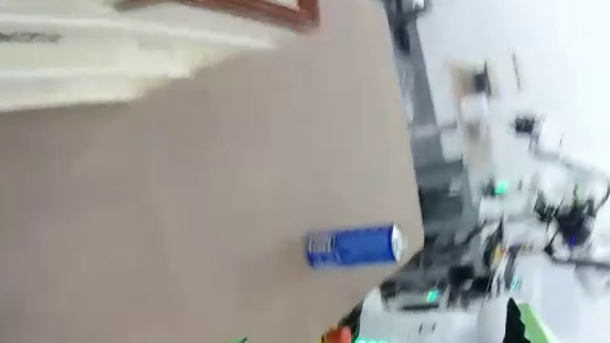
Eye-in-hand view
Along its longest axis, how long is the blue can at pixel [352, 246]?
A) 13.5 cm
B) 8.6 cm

A

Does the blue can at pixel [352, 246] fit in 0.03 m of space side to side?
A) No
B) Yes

A

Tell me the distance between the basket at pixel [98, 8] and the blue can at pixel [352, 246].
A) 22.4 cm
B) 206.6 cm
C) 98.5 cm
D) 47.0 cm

D

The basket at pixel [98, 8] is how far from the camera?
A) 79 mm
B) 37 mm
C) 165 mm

C

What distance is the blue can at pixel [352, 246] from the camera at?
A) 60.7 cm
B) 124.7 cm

A

